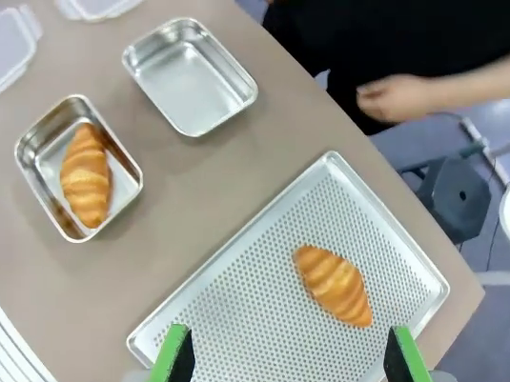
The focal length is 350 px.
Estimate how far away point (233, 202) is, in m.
0.470
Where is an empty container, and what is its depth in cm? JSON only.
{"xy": [191, 77], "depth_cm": 47.2}
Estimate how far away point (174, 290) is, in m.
0.436
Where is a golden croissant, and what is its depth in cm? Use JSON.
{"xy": [334, 284], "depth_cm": 44.3}
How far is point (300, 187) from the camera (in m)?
0.496
